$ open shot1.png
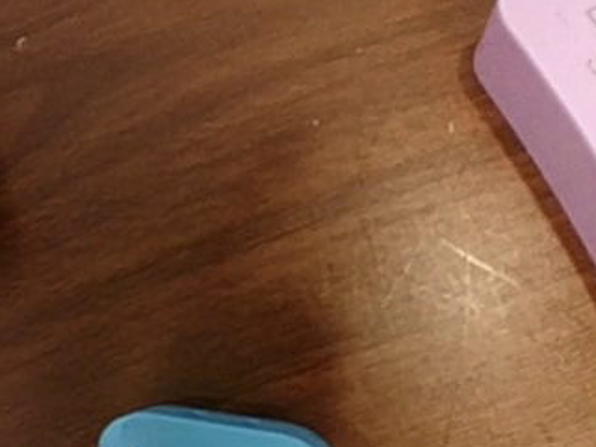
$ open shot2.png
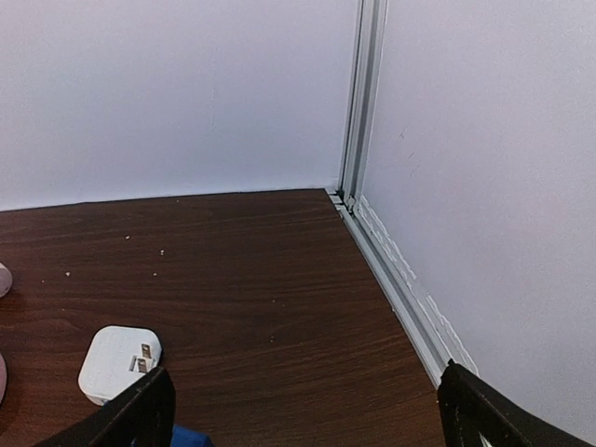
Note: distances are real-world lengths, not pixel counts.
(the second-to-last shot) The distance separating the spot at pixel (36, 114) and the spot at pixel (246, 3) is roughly 63 mm.
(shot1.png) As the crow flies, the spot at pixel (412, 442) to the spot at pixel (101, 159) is 103 mm.
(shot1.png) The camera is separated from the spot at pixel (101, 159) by 154 mm.
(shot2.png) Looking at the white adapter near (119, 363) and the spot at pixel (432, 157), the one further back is the spot at pixel (432, 157).
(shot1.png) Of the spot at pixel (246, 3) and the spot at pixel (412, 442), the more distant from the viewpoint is the spot at pixel (246, 3).
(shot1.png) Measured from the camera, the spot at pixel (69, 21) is 162 mm away.
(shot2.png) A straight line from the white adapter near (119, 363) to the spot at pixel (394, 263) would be 319 mm long.
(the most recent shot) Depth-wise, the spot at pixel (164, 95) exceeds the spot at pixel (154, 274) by 87 mm.
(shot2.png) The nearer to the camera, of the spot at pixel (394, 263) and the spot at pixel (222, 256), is the spot at pixel (222, 256).
